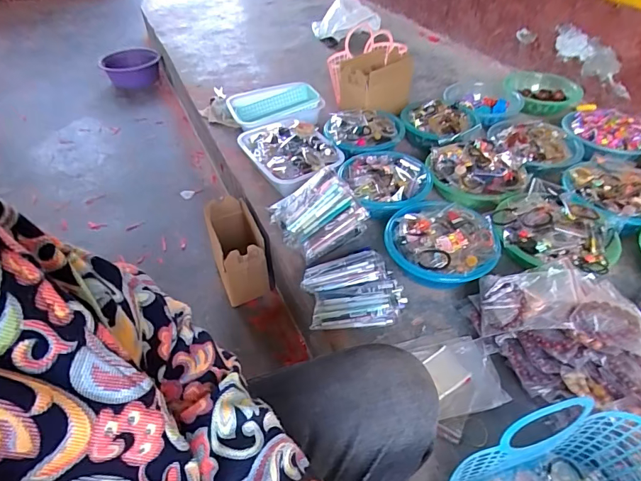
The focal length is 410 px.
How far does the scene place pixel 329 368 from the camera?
1.496 ft

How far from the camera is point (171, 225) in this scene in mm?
1391

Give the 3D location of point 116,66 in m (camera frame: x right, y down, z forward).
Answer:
(-1.071, -0.914, 2.166)

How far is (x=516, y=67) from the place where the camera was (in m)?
1.59

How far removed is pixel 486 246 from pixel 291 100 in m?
0.86

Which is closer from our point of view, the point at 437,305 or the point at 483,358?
the point at 483,358

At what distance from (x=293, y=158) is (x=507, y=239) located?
0.55 metres

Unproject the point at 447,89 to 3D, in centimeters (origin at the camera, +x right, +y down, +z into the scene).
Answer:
(40.7, -48.5, 132.7)

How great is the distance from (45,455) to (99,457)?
23 mm

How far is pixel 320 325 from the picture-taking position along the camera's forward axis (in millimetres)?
768

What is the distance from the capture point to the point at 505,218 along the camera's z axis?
0.88 metres

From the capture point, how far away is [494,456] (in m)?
0.49

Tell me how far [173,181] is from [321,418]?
1253mm

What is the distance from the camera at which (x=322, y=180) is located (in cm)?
88.6

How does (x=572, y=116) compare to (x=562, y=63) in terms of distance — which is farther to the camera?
(x=562, y=63)

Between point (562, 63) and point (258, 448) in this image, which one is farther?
point (562, 63)

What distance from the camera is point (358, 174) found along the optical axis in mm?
979

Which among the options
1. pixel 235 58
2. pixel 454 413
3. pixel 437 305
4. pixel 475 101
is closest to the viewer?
pixel 454 413

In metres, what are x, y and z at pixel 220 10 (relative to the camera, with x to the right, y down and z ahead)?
(-0.589, -1.361, 2.440)

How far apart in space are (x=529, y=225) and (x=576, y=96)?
2.506 feet

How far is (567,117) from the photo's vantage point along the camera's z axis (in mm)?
1200

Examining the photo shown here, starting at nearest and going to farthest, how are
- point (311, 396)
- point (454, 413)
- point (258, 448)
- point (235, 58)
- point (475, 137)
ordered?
point (258, 448) → point (311, 396) → point (454, 413) → point (475, 137) → point (235, 58)
